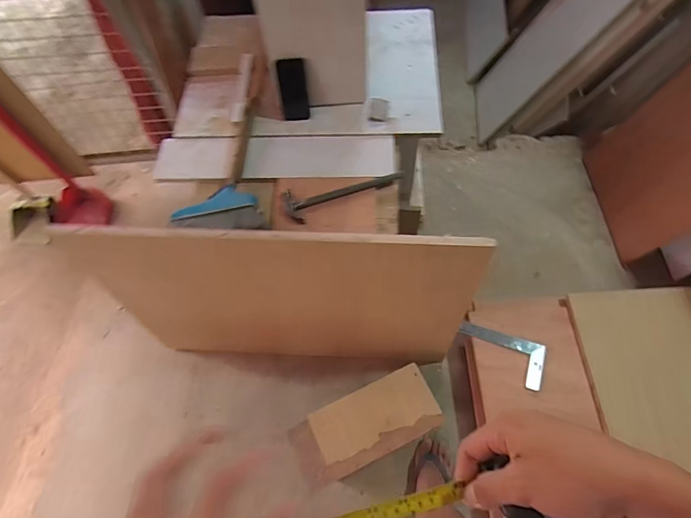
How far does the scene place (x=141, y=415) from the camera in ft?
4.44

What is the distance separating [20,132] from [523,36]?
92.62 inches

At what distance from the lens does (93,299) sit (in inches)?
67.75

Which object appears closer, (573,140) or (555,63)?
(573,140)

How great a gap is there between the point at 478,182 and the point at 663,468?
5.025 ft

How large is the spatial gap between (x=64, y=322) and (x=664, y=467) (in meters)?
1.90

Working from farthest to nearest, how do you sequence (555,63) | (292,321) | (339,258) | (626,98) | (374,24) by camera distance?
1. (555,63)
2. (626,98)
3. (374,24)
4. (292,321)
5. (339,258)

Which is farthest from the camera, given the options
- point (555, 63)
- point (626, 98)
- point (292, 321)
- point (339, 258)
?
point (555, 63)

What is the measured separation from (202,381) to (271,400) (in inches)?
9.43

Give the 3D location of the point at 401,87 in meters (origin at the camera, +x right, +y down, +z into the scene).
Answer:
(0.166, -0.509, 1.254)

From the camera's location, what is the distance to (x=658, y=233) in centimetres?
152.5

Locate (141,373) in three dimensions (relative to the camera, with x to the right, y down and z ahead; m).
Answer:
(-0.672, 0.377, 1.384)

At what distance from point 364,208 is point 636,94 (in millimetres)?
1375

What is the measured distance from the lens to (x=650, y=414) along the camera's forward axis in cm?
112.6

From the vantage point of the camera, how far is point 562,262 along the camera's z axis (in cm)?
152.7

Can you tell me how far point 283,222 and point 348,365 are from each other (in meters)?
0.56

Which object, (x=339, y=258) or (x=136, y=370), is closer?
(x=339, y=258)

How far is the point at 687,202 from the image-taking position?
1.44 meters

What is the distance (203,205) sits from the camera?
106.0cm

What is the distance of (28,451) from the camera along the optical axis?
1424mm

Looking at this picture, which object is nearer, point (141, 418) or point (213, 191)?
point (213, 191)

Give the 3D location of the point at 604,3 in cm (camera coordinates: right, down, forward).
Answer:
(120.0, -118.4, 196.5)

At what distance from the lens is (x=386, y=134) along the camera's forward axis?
3.941ft
